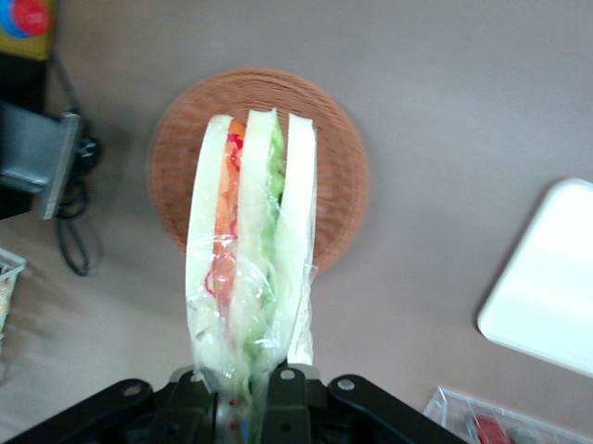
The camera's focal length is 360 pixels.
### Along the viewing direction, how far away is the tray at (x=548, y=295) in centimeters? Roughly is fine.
54

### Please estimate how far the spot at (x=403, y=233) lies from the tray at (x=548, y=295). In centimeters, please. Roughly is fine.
24

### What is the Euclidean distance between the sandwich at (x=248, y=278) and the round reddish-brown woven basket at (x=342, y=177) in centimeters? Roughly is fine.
39

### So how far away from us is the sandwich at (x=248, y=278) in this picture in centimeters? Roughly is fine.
12

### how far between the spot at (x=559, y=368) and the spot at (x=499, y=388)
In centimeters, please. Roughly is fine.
10

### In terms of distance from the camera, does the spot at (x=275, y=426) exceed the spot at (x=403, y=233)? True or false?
false

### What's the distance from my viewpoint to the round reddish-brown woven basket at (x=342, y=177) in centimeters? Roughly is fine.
50

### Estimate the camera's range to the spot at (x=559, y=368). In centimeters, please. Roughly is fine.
58

